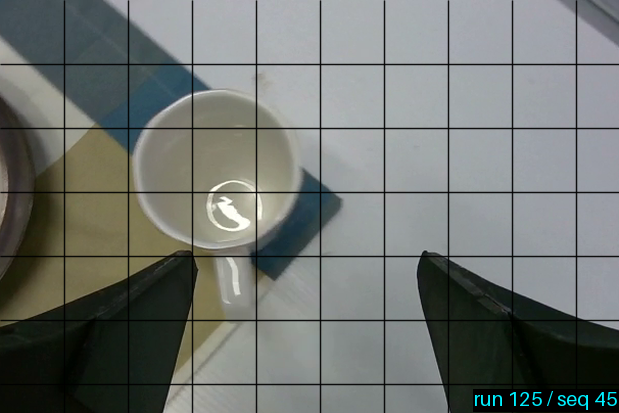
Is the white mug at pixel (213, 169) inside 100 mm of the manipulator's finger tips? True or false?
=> False.
